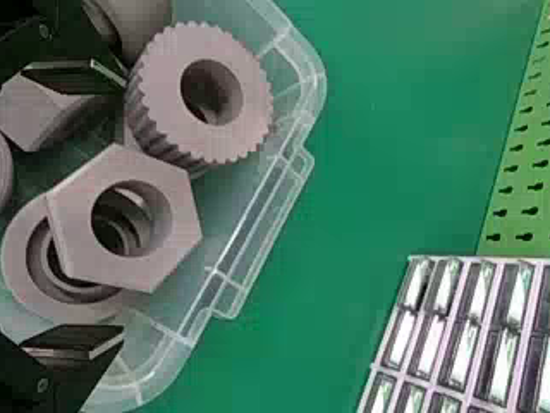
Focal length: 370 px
If this photo were flipped top-to-bottom, on which side would the gray hex nut at (122,169) appear, right or left?
=> left
Viewed in portrait after a clockwise quarter-turn, does the gray hex nut at (122,169) lie toward the top or bottom?
=> top
